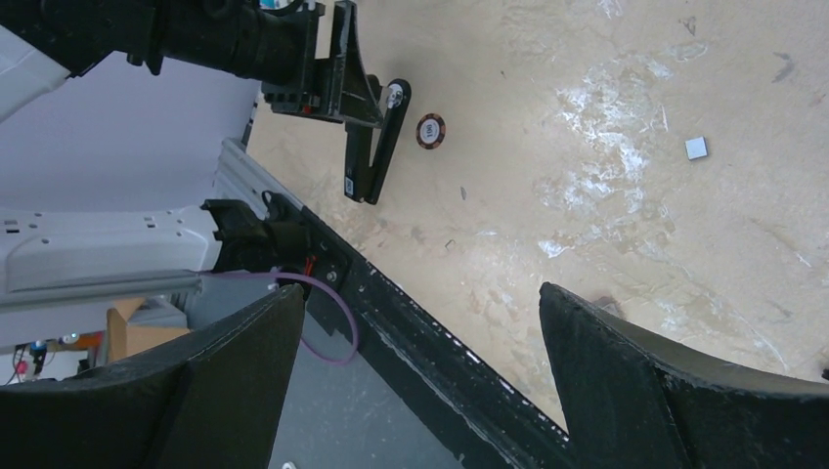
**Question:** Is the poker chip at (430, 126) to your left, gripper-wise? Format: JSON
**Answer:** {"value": false}

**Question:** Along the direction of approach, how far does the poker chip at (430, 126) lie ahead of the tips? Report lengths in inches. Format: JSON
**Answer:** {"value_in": 13.2}

